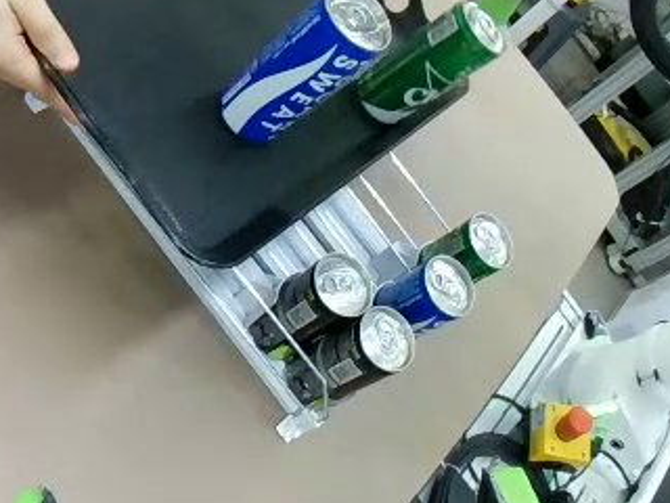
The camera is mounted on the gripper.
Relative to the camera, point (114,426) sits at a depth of 55.4 centimeters.
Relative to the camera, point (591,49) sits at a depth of 306.1 centimeters.
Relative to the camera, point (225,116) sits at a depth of 55.8 centimeters.
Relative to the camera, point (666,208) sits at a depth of 254.2 centimeters.
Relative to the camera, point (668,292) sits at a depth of 228.9 centimeters.
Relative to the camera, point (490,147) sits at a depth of 95.4 centimeters.
